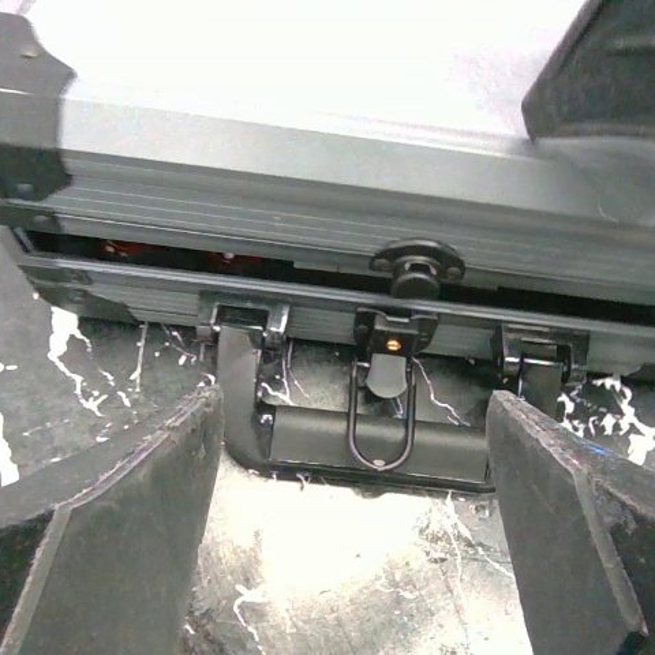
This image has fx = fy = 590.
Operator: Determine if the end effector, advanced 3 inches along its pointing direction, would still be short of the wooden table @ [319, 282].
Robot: I don't see a wooden table.
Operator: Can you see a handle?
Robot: yes
